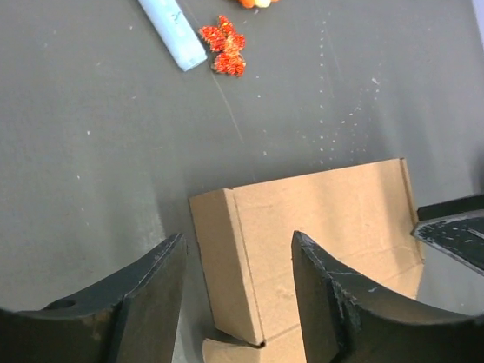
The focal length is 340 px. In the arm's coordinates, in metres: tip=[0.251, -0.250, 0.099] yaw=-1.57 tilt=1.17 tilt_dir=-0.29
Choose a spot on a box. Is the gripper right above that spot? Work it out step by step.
Box: at (355, 210)
Where the gripper would land: (166, 250)
Offset right in the image ≈ 0.126 m
Offset up in the image ≈ 0.030 m
Image right, in the arm's axes = (cos(yaw), sin(yaw)) = (cos(-1.57), sin(-1.57)) = (0.001, -1.000)
Image up, in the arm's axes = (-sin(yaw), cos(yaw)) = (1.000, 0.001)
Move = offset right * image right + offset up * image up = 0.126 * (0.001, -1.000) + 0.030 * (1.000, 0.001) = (0.030, -0.126) m
Goal = tip + move = (0.251, -0.250) + (0.030, -0.126) = (0.281, -0.376) m
Length of the move = sqrt(0.030^2 + (-0.126)^2) = 0.130 m
Lined up (within 0.02 m)? 0.130 >= 0.02, so no
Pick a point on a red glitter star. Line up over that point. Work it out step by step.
Red glitter star: at (224, 41)
Where the gripper would land: (166, 250)
Offset right in the image ≈ 0.034 m
Offset up in the image ≈ 0.157 m
Image right, in the arm's axes = (cos(yaw), sin(yaw)) = (cos(-1.57), sin(-1.57)) = (0.001, -1.000)
Image up, in the arm's axes = (-sin(yaw), cos(yaw)) = (1.000, 0.001)
Move = offset right * image right + offset up * image up = 0.034 * (0.001, -1.000) + 0.157 * (1.000, 0.001) = (0.157, -0.034) m
Goal = tip + move = (0.251, -0.250) + (0.157, -0.034) = (0.408, -0.284) m
Length of the move = sqrt(0.157^2 + (-0.034)^2) = 0.161 m
Lined up to begin with (within 0.02 m)? 0.161 >= 0.02, so no
